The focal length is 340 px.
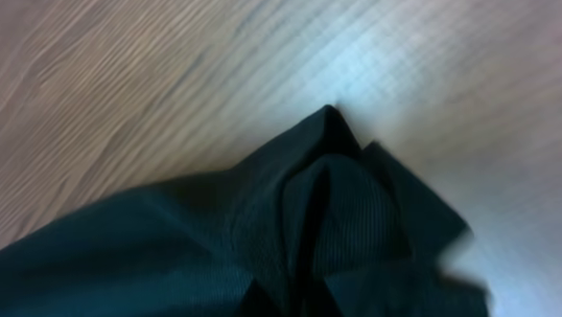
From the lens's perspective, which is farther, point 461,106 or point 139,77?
point 139,77

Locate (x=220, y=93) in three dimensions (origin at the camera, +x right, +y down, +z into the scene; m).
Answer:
(-0.046, -0.050, 0.263)

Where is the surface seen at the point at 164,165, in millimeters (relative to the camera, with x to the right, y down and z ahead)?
(-99, 6, 291)

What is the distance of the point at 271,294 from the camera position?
0.07 m

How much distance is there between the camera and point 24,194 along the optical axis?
35.1 centimetres

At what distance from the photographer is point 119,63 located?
28.7cm

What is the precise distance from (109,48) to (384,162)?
9.59 inches

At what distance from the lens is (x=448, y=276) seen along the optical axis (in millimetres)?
228

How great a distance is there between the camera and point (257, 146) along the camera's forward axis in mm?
261

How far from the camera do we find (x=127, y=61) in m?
0.28

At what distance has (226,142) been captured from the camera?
269 millimetres

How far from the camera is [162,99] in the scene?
0.919ft

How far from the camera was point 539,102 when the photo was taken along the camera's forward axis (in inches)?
7.81

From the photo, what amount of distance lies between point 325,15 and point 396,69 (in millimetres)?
60

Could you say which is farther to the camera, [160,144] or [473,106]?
[160,144]

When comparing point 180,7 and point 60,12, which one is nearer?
point 180,7

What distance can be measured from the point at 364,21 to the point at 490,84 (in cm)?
8.8

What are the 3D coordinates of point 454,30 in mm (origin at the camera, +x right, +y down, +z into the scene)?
(108, -79, 206)

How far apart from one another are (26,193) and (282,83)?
29.6cm

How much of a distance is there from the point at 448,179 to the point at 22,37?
15.11 inches

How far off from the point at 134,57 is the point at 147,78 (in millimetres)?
22

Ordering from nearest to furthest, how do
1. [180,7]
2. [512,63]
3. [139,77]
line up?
1. [512,63]
2. [180,7]
3. [139,77]

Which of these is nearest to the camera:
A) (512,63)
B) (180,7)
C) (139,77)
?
(512,63)
